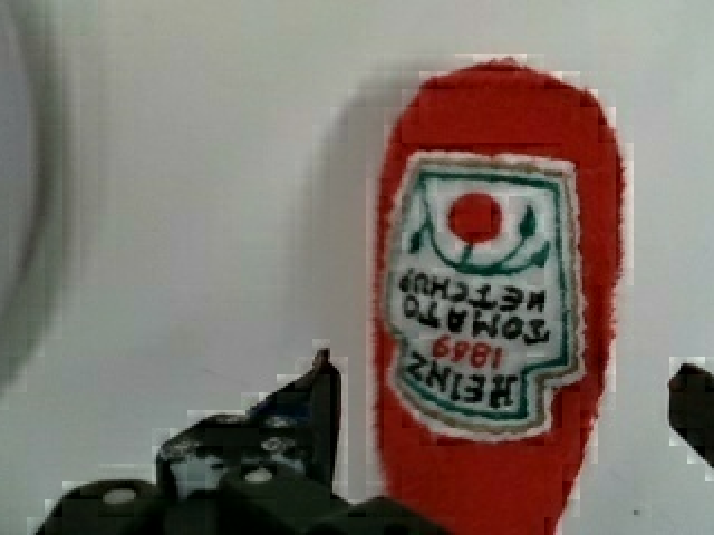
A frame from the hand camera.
(1) Distance of the surface at [708, 458] from camera < 8 centimetres?
A: Yes B: No
Solution: B
(2) Do you think the surface at [545, 103] or the surface at [286, 464] is closer to the camera?
A: the surface at [545, 103] B: the surface at [286, 464]
Solution: B
(3) The surface at [545, 226] and the surface at [628, 442]: which of them is farther from the lens?
A: the surface at [545, 226] B: the surface at [628, 442]
Solution: B
